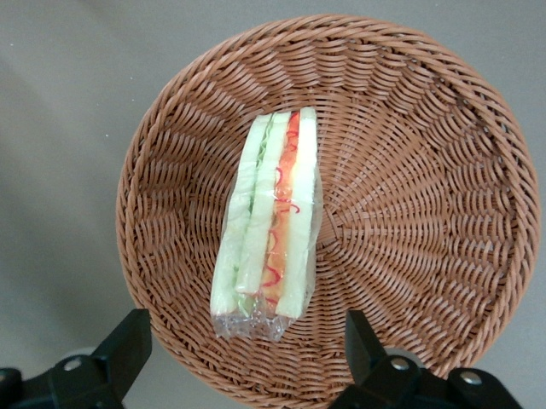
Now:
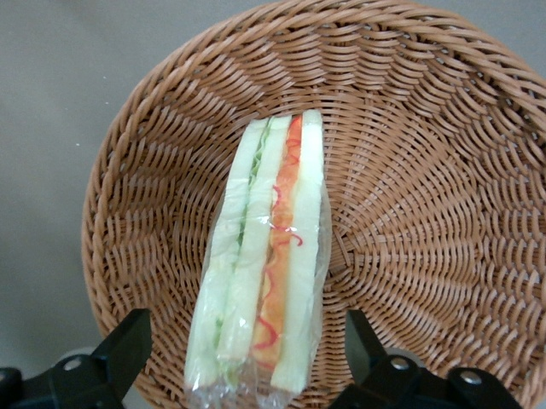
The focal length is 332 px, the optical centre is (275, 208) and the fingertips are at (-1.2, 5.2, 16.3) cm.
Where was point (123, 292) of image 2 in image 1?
[148, 259]
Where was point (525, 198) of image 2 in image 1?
[481, 181]
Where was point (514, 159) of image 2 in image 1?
[471, 149]
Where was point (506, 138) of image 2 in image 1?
[465, 131]
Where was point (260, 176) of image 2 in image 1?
[266, 160]
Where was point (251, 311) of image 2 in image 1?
[261, 258]
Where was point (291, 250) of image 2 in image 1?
[290, 216]
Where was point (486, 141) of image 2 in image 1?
[450, 133]
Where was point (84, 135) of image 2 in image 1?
[112, 127]
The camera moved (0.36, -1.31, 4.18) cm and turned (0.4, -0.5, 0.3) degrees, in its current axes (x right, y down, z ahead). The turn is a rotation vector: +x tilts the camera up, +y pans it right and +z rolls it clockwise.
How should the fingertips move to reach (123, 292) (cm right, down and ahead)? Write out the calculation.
Same point in image 1: (148, 259)
Lens distortion: small
With the camera's turn undone = (148, 259) rotated by (-0.4, 0.5, -0.3) degrees = (151, 262)
Disparity in y = 262 − 292 = -30 px
Pixels from centre = 262 − 208 = 54 px
Depth = (focal length × move down − pixels from centre × move ahead) / disparity = (332 × (-1.31) − 54 × 4.18) / (-30) = (-434.92 − 225.72) / (-30) = -660.64 / (-30) = 22.0 cm
Right of the camera = (x − centre x) × depth / focal length = (123 − 275) × 22.0 / 332 = -10.1 cm
Down from the camera = (y − centre y) × depth / focal length = (292 − 208) × 22.0 / 332 = 5.6 cm
Offset = (right, down, depth) − fingertips = (-10.1, 5.6, 22.0) − (-1.2, 5.2, 16.3) = (-8.9, 0.4, 5.7) cm
Is that point where the fingertips would close? no
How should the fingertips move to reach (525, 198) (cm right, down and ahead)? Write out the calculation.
Same point in image 1: (481, 181)
Lens distortion: small
With the camera's turn undone = (481, 181) rotated by (-0.4, 0.5, -0.3) degrees = (485, 182)
Disparity in x = 485 − 525 = -40 px
Pixels from centre = 485 − 275 = 210 px
Depth = (focal length × move right − pixels from centre × move ahead) / disparity = (332 × 0.36 − 210 × 4.18) / (-40) = (119.52 − 877.8) / (-40) = -758.28 / (-40) = 19.0 cm
Right of the camera ≈ 14.5 cm
Down from the camera ≈ -0.6 cm
Offset = (right, down, depth) − fingertips = (14.5, -0.6, 19.0) − (-1.2, 5.2, 16.3) = (15.7, -5.8, 2.7) cm
Is that point where the fingertips would close? no
